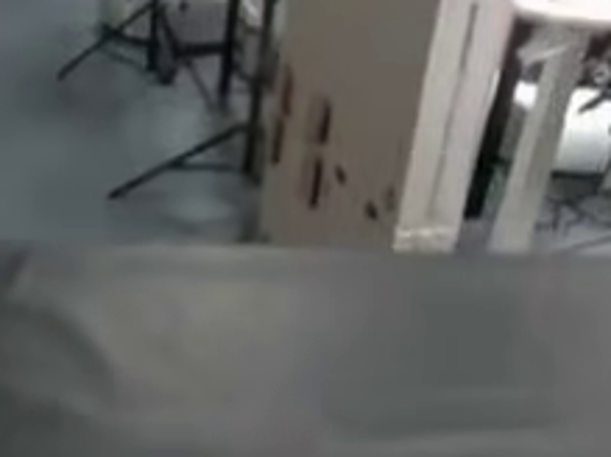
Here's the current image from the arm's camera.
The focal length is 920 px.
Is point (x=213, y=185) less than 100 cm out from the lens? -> no
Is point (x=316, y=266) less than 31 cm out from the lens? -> no
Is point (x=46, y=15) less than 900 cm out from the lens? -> yes
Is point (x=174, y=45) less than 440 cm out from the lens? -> yes
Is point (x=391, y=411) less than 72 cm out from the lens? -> yes
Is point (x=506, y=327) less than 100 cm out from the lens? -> yes
